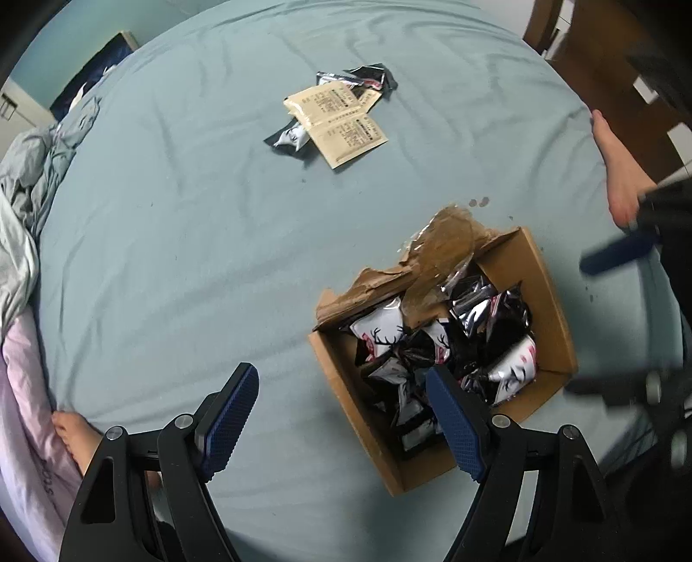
depth to the open cardboard box at (x=558, y=320): 16 cm
farther from lens, point (x=364, y=418) or point (x=345, y=247): point (x=345, y=247)
distance camera to point (x=348, y=171): 25 cm
lens-to-point (x=249, y=225) distance: 25 cm
measured depth of point (x=168, y=263): 25 cm
distance the open cardboard box at (x=558, y=320) to point (x=249, y=225): 29 cm
larger camera distance point (x=366, y=430) or point (x=219, y=160): point (x=219, y=160)
real distance point (x=168, y=263) to point (x=348, y=171): 22 cm
